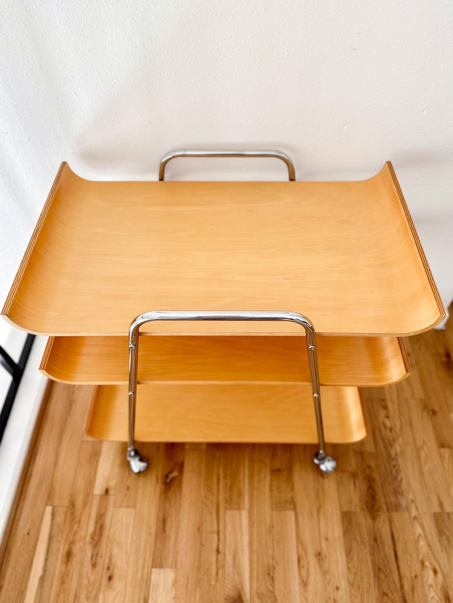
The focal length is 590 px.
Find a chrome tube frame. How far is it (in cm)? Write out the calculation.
Position in the image: (226, 316)
Edge pixels: (130, 363), (318, 376)
Size in the image = sqrt((318 - 130)**2 + (376 - 363)**2) = 188 px
Real size ~ 32.7 cm
Distance = focal length * real size / size in the image = 590 * 32.7 / 188 = 102.6 cm
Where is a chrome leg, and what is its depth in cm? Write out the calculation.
Position in the image: (314, 375)
Edge pixels: (309, 329), (325, 473)
Size in the image = sqrt((325 - 309)**2 + (473 - 329)**2) = 145 px
Real size ~ 28.4 cm
Distance = focal length * real size / size in the image = 590 * 28.4 / 145 = 115.6 cm
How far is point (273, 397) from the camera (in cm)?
136.8
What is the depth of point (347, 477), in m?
1.366
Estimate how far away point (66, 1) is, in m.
1.029
